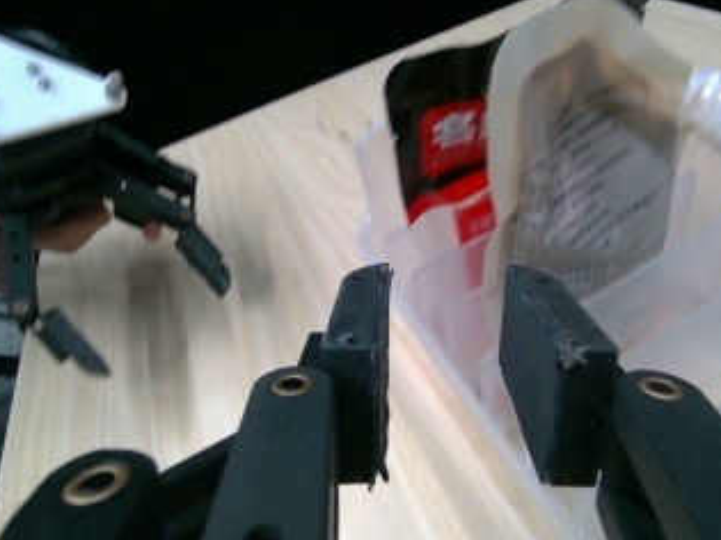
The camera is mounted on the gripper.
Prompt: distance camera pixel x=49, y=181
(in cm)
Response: 25.3 centimetres

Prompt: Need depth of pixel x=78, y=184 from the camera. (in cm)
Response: 26.4 centimetres

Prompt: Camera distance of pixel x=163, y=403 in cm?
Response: 27.4 centimetres

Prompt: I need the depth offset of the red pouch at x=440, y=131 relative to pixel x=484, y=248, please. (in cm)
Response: -3.5 centimetres

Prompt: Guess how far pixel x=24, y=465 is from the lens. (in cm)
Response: 27.0 centimetres

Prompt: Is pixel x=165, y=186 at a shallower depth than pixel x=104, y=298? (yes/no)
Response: yes

